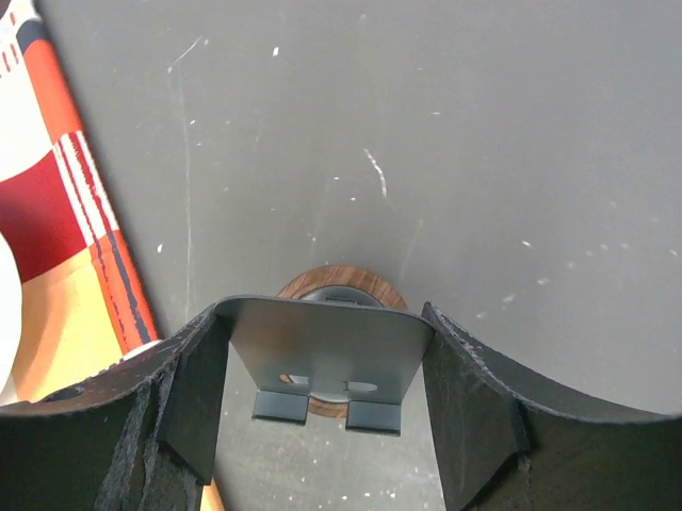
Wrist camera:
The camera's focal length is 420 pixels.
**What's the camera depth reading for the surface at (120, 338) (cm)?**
about 30.3 centimetres

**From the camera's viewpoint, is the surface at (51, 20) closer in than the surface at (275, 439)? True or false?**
false

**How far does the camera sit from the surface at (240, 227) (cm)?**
about 32.2 centimetres

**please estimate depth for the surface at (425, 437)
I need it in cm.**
about 28.7 centimetres

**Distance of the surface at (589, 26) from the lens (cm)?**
about 32.2 centimetres

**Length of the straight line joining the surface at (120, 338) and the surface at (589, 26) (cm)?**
about 42.9 centimetres

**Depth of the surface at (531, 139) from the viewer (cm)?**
about 31.2 centimetres

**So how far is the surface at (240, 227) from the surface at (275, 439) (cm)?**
about 15.8 centimetres

